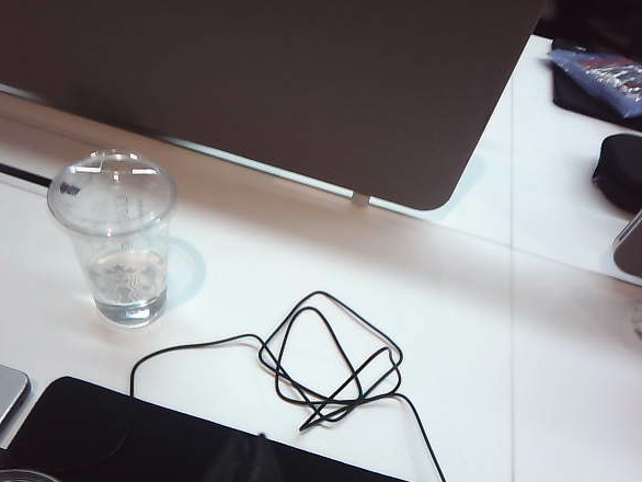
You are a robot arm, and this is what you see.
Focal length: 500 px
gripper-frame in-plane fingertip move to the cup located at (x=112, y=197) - 143 mm to the left / 81 mm down
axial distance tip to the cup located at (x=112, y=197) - 296 mm
